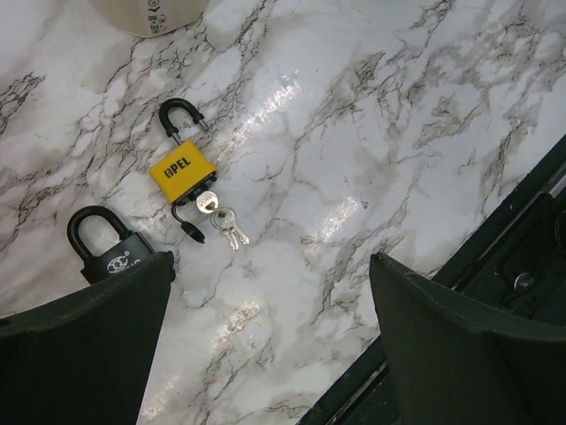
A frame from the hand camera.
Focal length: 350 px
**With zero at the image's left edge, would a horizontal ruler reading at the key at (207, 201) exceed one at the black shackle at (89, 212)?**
yes

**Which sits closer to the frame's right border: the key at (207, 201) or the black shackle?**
the key

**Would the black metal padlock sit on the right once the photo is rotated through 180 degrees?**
yes

